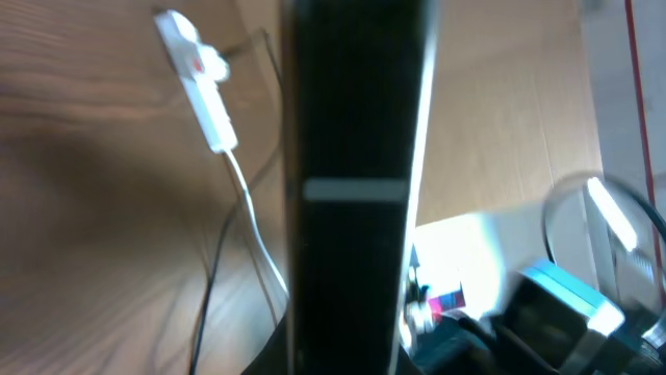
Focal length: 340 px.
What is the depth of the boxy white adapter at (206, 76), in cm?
52.4
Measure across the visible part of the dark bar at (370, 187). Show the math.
True span ≈ 1.9 cm
Edge pixels: (286, 187), (417, 187)
Span in the image = 417 - 286 = 131 px
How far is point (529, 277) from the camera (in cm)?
17.5
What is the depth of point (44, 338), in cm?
23.2
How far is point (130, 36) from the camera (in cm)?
42.0
